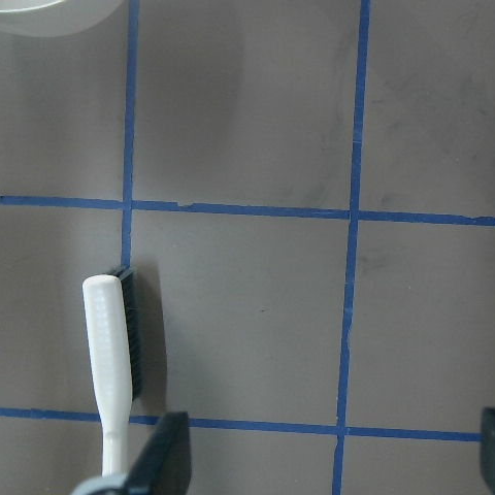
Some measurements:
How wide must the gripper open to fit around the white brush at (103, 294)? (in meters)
approximately 0.035 m
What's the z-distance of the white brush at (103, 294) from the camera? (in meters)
approximately 0.464 m
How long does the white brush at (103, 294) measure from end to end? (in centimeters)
approximately 19.9 cm
